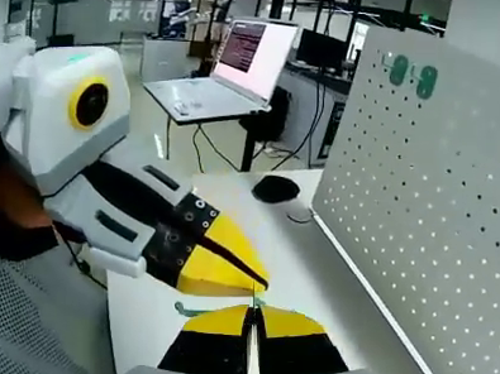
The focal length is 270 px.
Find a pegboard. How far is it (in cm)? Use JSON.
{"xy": [477, 201], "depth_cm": 21.7}
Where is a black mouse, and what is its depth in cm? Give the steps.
Location: (275, 188)
Endpoints: (253, 189), (299, 189)
Span in pixels = 299 - 253 = 46 px
Actual span: about 10.2 cm
Distance from the camera = focal length * actual span / span in pixels = 270 * 10.2 / 46 = 59.9 cm
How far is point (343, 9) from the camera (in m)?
3.761
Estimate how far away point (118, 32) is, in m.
4.689
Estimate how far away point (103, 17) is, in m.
4.397
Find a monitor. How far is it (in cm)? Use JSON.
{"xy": [252, 58], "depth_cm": 72.3}
